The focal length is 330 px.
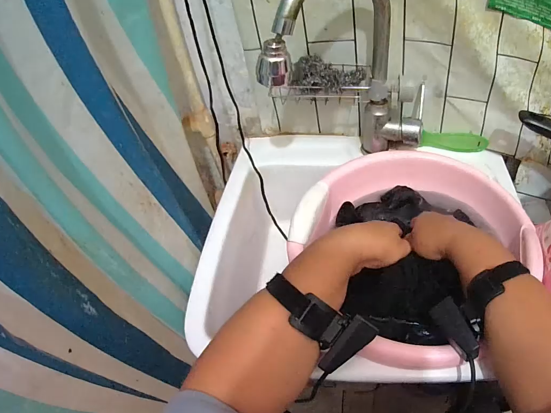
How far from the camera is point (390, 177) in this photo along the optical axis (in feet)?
1.67

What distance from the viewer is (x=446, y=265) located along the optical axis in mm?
361

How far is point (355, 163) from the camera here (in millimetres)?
506

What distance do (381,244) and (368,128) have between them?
24.4cm

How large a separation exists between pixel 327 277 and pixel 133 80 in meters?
0.36

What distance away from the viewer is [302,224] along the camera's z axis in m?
0.44

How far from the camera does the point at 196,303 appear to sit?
41.1 cm

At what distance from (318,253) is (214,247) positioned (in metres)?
0.20

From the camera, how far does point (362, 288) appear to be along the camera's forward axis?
0.40 meters

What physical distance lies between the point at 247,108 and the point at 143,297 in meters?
0.39

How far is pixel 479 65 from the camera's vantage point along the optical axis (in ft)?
1.34

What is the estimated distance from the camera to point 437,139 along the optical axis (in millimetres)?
535

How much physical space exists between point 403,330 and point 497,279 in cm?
15.7

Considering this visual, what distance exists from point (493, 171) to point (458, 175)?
10.3cm

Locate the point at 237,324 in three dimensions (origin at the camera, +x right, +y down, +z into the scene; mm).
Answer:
(-39, 110, 298)

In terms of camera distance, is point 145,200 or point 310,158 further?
point 310,158

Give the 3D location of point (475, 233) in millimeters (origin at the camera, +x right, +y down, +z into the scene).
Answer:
(215, 25, 309)

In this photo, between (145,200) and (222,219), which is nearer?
(145,200)

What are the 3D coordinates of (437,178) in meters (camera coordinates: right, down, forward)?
(0.255, -0.051, 0.479)

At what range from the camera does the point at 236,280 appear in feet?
1.65
